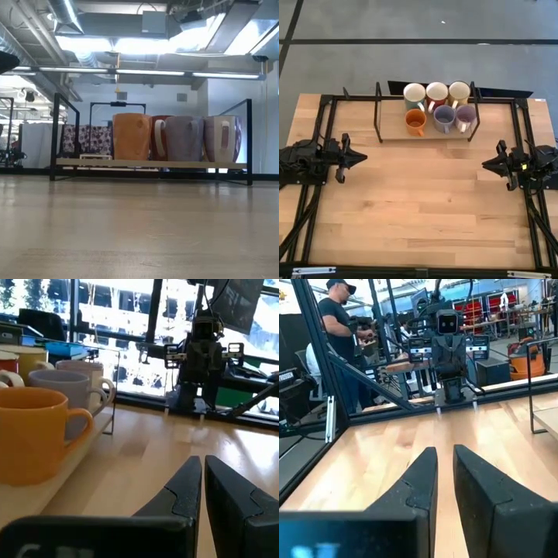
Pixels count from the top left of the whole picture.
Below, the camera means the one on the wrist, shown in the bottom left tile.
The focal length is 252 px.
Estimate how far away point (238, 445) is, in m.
0.624
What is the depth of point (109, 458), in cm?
46.6
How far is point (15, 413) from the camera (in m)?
0.249
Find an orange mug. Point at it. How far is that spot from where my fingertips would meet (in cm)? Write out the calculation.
Where the fingertips would meet: at (200, 464), depth ≈ 11.0 cm
Orange mug: at (25, 430), depth ≈ 26.0 cm
Ahead = object depth - fingertip depth = 26.0 - 11.0 = 15.0 cm
Right of the fingertips ≈ -16.9 cm
Down from the fingertips ≈ -0.9 cm
Distance = √(ahead² + right² + down²) = √(15.0² + (-16.9)² + (-0.9)²) = 22.6 cm
